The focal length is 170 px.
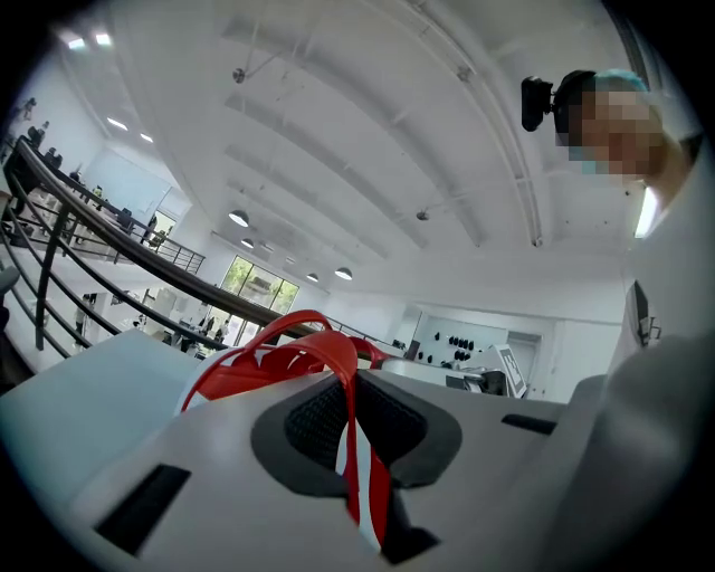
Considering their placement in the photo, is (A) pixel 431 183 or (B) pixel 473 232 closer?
(A) pixel 431 183

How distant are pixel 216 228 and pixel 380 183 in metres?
7.477

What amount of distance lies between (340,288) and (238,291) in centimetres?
498.6

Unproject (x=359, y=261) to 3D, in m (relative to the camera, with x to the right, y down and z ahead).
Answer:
(0.069, -0.999, 6.879)

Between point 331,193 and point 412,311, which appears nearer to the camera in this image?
point 331,193

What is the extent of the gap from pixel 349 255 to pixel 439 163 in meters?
4.805

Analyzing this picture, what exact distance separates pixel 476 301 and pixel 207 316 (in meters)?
10.227

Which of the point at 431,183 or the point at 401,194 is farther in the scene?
the point at 401,194

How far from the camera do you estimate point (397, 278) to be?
523.6 cm

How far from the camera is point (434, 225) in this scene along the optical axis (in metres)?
3.628

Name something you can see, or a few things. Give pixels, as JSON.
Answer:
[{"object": "red strap", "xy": [353, 447]}]

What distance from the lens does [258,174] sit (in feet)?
12.387

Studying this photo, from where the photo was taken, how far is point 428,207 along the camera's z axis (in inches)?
115.94

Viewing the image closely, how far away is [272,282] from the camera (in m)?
7.734

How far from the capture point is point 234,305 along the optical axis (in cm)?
64.6

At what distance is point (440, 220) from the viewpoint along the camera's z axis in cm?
335.9

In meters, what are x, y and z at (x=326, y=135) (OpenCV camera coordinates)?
(-0.568, -2.791, 2.485)

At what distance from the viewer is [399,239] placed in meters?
4.779
